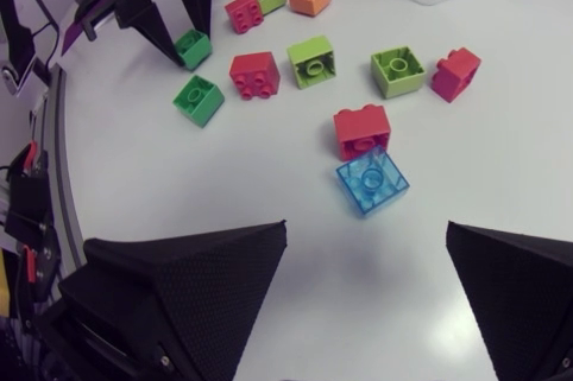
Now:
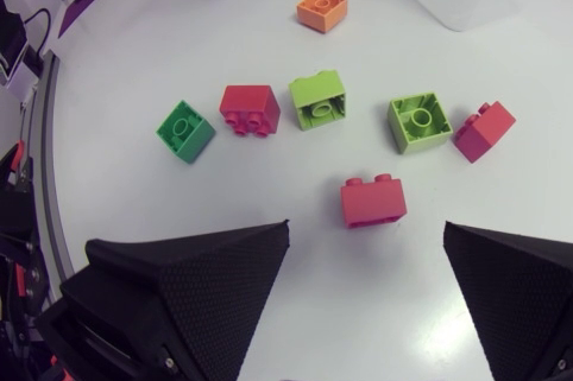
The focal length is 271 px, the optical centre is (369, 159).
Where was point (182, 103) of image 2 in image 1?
[195, 77]
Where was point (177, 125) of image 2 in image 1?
[191, 94]
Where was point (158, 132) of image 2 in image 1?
[174, 102]
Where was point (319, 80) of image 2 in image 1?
[311, 42]
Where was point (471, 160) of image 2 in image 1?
[448, 101]
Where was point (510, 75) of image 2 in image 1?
[479, 35]
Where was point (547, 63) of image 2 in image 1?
[515, 25]
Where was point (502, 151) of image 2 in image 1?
[475, 92]
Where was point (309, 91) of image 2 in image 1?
[304, 52]
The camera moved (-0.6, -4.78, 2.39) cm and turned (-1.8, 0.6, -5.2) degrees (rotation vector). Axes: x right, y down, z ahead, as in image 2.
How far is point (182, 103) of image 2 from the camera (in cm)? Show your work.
Same point in image 1: (195, 77)
Lens distortion: too large to triangulate
Depth by eye: about 15.8 cm
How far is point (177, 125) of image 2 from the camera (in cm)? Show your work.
Same point in image 1: (191, 94)
Lens distortion: too large to triangulate
Depth by eye: about 15.4 cm
